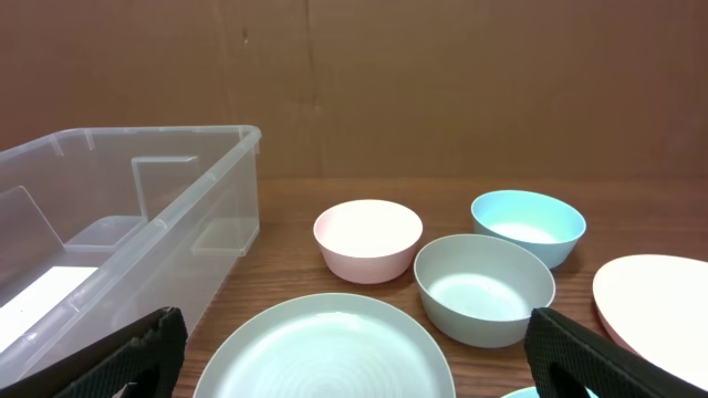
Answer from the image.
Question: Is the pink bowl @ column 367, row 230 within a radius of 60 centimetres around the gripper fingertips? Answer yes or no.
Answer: Yes

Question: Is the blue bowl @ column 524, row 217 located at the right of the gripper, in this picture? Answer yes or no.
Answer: Yes

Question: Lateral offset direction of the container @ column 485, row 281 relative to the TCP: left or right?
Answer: right

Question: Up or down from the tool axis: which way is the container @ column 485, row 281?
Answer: down

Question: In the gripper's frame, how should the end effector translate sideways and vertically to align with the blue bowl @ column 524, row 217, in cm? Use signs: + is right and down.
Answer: [21.9, 14.0]

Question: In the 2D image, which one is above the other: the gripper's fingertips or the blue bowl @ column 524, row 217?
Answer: The blue bowl @ column 524, row 217

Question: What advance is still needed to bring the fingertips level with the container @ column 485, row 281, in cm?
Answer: 23.1

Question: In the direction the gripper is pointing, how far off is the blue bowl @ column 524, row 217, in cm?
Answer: 33.4

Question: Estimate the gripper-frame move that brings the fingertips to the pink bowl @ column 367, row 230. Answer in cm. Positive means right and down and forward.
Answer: [1.9, 15.2, 31.9]

